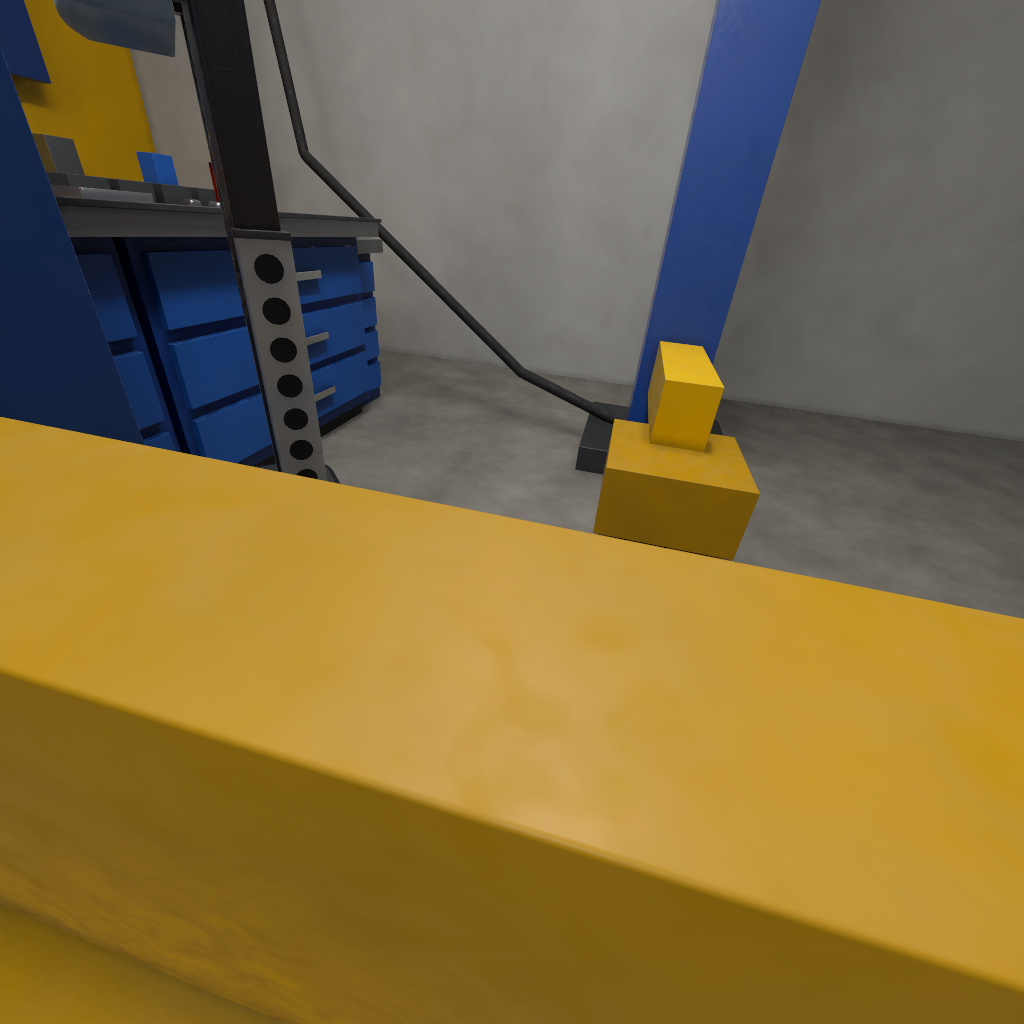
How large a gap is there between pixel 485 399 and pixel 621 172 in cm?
162.4

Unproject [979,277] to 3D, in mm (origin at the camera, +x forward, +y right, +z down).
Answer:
(2725, 2735, -1372)

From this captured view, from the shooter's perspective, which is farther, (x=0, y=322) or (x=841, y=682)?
(x=0, y=322)

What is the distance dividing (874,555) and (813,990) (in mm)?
2119

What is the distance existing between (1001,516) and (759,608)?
2910 mm

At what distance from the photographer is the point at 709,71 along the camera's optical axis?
5.160 ft

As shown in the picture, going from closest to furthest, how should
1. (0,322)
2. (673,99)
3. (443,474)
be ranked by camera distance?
1. (0,322)
2. (443,474)
3. (673,99)

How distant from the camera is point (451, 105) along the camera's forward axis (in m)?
2.92

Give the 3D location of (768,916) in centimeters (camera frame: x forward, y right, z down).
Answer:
(9.0, 5.0, 7.8)

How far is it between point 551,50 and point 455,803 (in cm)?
375.8

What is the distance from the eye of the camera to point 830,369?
3.14 metres

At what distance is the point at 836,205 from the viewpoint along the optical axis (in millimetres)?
2719

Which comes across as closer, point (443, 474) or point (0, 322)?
point (0, 322)

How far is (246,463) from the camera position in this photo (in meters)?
1.78

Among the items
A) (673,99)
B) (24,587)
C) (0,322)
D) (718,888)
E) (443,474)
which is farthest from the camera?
(673,99)

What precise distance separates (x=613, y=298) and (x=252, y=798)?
3.57 m

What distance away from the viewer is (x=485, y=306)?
3.47 metres

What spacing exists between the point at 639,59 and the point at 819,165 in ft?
3.87

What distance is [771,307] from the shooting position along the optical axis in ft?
9.98

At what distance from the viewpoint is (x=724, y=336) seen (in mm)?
3190

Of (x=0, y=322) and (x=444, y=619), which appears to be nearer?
(x=444, y=619)

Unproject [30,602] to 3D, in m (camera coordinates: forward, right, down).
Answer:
(0.140, -0.145, 0.027)

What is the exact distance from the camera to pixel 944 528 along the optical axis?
1988 mm
